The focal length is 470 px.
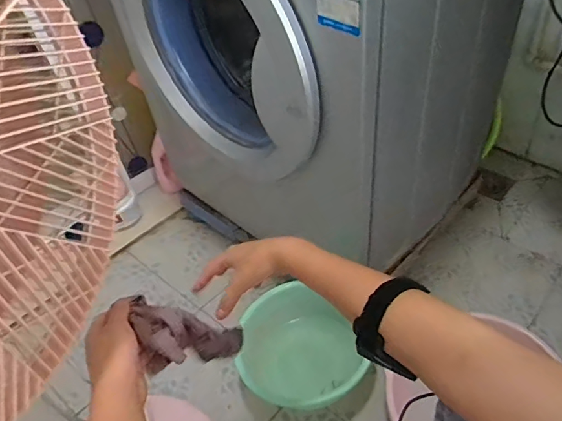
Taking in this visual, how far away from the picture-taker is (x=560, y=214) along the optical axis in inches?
44.42

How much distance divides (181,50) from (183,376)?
62.1cm

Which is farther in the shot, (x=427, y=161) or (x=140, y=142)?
(x=140, y=142)

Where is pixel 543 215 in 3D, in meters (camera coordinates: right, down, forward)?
(0.688, 0.014, 1.141)

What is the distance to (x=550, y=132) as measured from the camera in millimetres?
1277

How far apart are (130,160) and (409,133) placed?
83.8 cm

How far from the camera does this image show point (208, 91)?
913mm

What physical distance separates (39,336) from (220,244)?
79.7 cm

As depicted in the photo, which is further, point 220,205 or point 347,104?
point 220,205

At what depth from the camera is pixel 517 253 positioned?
1.076m

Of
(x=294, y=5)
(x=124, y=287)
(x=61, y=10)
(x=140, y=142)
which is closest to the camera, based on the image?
(x=61, y=10)

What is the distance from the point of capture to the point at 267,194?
921 millimetres

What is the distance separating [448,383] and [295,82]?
17.26 inches

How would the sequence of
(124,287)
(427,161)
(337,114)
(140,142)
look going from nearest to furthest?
(337,114), (427,161), (124,287), (140,142)

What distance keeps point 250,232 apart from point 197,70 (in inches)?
15.04

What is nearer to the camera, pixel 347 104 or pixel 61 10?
pixel 61 10

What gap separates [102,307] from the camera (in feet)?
3.616

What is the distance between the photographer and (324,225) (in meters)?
0.852

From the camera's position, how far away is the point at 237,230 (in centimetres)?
113.6

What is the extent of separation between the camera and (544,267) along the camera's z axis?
3.367 ft

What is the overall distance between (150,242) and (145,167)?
248 mm

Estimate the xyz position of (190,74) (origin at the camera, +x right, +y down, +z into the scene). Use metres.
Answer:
(-0.164, -0.253, 0.906)

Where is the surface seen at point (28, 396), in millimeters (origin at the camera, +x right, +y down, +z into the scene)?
(-174, 130, 350)
